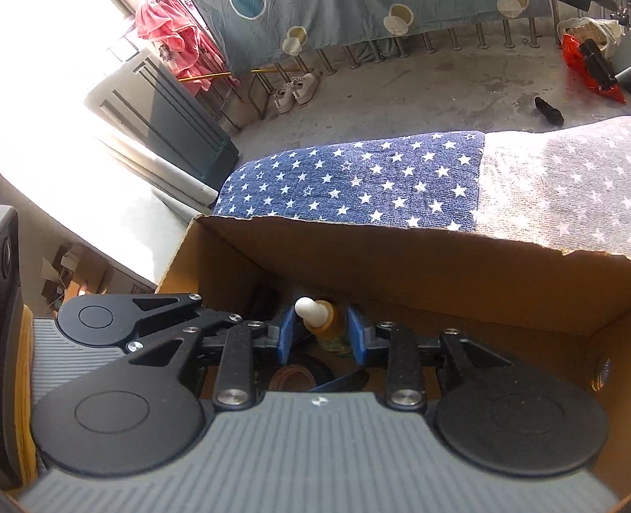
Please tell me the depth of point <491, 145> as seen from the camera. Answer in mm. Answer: 299 mm
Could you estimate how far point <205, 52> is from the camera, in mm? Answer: 1641 mm
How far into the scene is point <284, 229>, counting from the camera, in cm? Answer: 20.2 cm
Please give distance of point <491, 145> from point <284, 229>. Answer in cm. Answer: 27.3 cm
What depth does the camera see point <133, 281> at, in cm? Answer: 114.6 cm
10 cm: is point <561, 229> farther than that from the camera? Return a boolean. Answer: true
